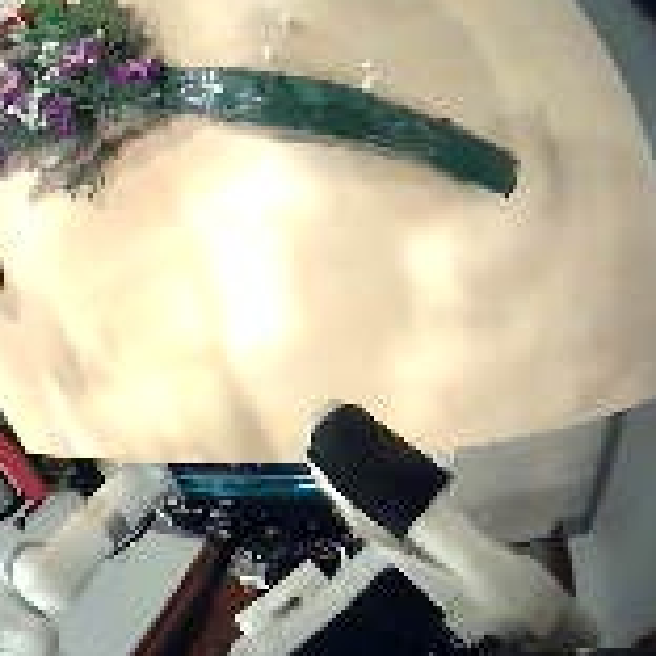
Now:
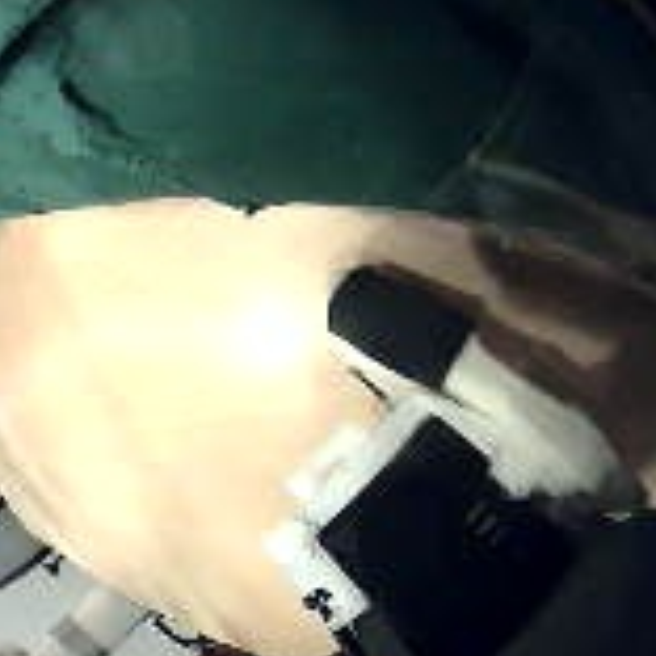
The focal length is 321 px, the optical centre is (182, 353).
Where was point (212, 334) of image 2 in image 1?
[303, 185]
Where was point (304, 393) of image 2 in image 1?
[335, 205]
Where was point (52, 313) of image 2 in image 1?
[210, 183]
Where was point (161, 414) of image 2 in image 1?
[269, 227]
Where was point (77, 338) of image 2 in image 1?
[226, 194]
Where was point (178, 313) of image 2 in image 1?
[290, 178]
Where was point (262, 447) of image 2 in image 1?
[317, 233]
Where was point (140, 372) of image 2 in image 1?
[263, 206]
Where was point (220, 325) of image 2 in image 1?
[307, 182]
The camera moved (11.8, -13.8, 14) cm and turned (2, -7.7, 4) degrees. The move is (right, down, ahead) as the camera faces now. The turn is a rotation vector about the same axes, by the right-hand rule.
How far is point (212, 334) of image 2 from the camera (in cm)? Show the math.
Match in image 1: (303, 185)
Lens distortion: too large to triangulate
Depth ≈ 9.7 cm
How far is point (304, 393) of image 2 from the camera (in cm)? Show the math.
Match in image 1: (335, 205)
Lens distortion: too large to triangulate
Depth ≈ 8.8 cm
